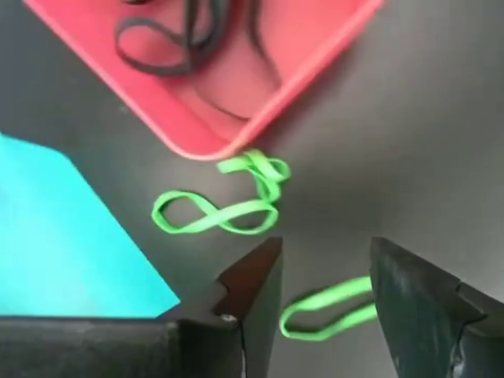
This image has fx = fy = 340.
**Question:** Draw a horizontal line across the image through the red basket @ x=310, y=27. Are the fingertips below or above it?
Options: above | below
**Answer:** below

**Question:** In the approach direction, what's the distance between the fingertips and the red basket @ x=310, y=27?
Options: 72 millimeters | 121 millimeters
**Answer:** 121 millimeters

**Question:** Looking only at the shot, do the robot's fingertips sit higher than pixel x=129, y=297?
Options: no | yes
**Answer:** yes

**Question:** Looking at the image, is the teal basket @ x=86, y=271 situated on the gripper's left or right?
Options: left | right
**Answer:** left

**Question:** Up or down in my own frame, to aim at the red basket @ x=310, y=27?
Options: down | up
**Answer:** up

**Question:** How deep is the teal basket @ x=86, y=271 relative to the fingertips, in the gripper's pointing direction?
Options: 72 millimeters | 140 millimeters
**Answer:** 72 millimeters

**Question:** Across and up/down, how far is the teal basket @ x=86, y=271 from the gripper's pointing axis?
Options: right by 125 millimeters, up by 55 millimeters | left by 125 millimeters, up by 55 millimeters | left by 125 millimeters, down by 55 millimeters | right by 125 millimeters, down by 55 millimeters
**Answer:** left by 125 millimeters, down by 55 millimeters

